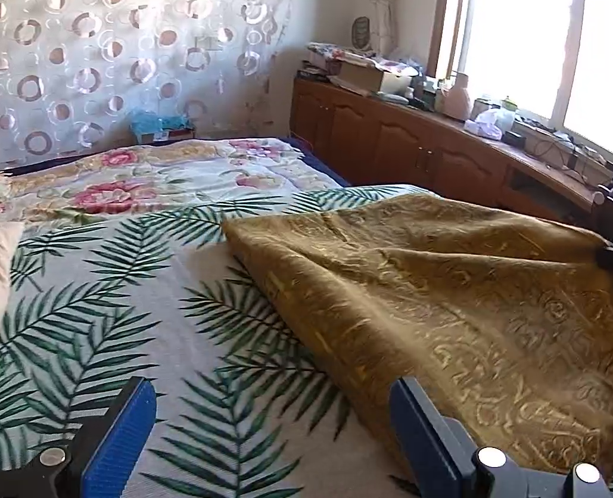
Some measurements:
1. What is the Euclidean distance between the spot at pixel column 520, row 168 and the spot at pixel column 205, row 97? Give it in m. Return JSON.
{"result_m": 1.59}
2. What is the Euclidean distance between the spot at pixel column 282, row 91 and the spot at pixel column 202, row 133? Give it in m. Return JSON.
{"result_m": 0.55}
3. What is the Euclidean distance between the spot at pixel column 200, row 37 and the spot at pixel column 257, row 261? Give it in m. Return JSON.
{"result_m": 1.90}
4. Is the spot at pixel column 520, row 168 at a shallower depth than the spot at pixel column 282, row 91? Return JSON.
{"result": true}
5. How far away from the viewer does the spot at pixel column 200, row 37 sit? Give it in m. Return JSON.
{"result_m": 1.68}
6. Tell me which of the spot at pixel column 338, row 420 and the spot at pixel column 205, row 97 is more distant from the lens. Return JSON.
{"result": "spot at pixel column 205, row 97"}
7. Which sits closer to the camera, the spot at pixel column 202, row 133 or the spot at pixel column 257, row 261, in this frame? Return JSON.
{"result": "spot at pixel column 257, row 261"}
